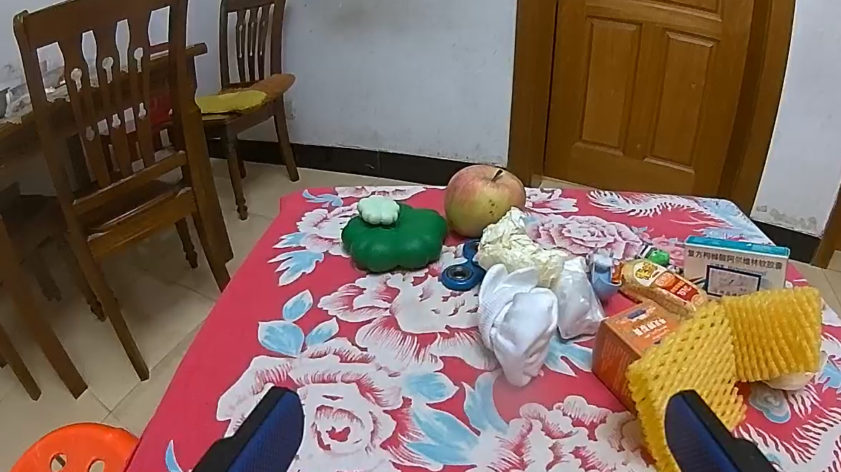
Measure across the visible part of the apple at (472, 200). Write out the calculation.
Actual size: about 7.3 cm
Edge pixels: (446, 218), (512, 174)
Apparent size = sqrt((512 - 446)^2 + (218 - 174)^2) = 79 px
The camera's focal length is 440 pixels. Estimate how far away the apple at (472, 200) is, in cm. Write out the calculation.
Depth = focal length * actual size / apparent size = 440 * 7.3 / 79 = 40.7 cm
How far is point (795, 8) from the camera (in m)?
1.019
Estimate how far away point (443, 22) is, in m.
1.466
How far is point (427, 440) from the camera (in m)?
0.232
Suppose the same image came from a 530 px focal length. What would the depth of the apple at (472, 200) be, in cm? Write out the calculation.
Depth = focal length * actual size / apparent size = 530 * 7.3 / 79 = 49.0 cm
